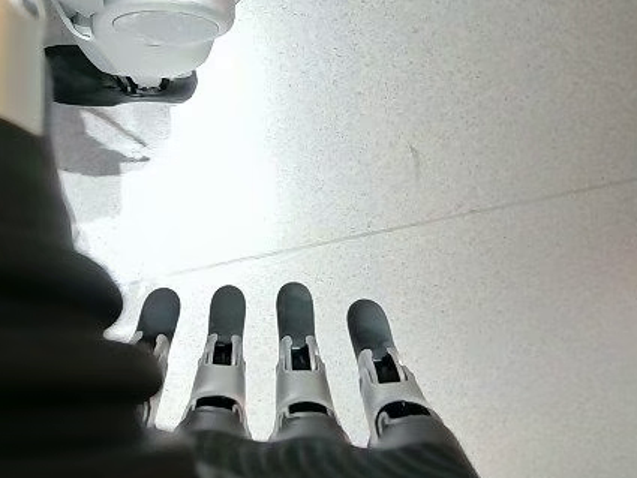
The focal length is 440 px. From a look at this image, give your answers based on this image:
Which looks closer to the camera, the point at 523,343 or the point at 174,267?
the point at 174,267

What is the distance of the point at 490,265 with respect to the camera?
23.73 inches

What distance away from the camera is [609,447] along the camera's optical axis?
714 millimetres

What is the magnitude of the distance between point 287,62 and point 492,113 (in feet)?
0.817

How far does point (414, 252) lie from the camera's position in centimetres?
57.0

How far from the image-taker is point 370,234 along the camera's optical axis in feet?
1.801

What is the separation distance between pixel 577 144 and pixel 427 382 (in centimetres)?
34.3

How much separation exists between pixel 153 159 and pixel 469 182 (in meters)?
0.371

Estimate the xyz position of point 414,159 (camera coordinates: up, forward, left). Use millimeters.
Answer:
(92, 548, -109)

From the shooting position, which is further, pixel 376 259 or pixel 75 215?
pixel 376 259

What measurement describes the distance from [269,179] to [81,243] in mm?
217

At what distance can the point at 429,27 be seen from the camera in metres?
0.524

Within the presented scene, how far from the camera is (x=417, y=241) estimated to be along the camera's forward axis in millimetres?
568

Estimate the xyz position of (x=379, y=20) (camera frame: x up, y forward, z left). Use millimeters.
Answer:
(239, 507, -65)

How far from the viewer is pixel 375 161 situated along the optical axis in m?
0.534

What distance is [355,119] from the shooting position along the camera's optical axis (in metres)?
0.519

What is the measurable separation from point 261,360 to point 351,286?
0.140 meters

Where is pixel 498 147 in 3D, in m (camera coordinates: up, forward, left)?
(0.108, 0.574, -0.208)

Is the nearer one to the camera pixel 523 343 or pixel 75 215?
pixel 75 215

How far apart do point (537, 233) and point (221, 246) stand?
39.4 cm

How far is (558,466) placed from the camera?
0.694 meters
